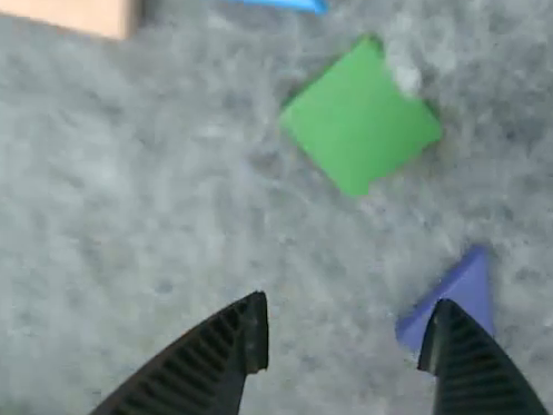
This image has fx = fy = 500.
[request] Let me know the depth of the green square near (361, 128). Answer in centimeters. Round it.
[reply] approx. 15cm
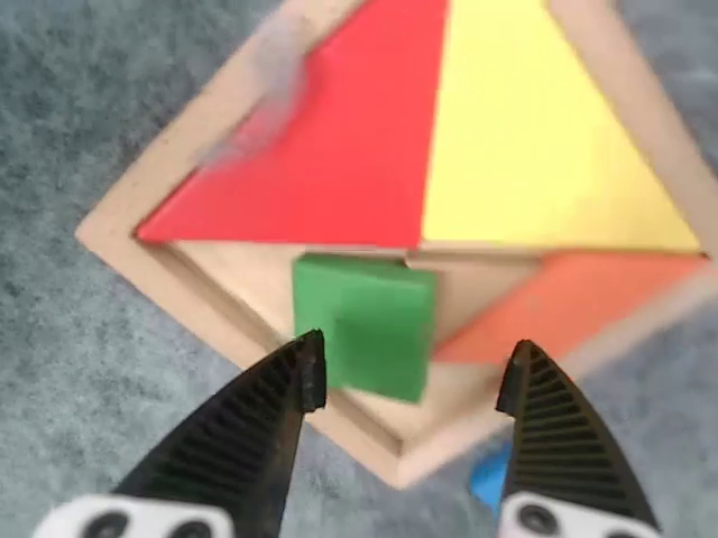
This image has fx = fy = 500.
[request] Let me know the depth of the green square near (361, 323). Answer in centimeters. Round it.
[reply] approx. 13cm
